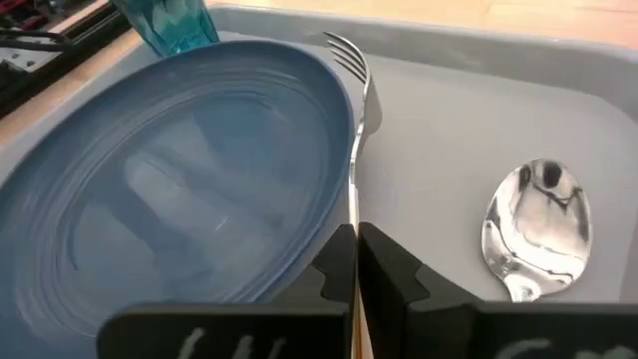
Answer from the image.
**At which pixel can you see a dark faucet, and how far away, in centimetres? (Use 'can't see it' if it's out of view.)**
can't see it

**What's the distance from my viewpoint to the plate seen at (170, 179)? Measure in centimetres. A rough figure will do. Answer in a sentence. (Use 'can't see it' if it's out of view.)**
It's roughly 20 centimeters from the lens.

**12 centimeters: is the spot at (162, 228) farther than that from the camera? Reply YES or NO.**
YES.

**Depth to the tray seen at (438, 150), please. Measure in centimetres. A rough figure will do. Tell me briefly. (Use 'can't see it' if it's out of view.)**
19 centimeters.

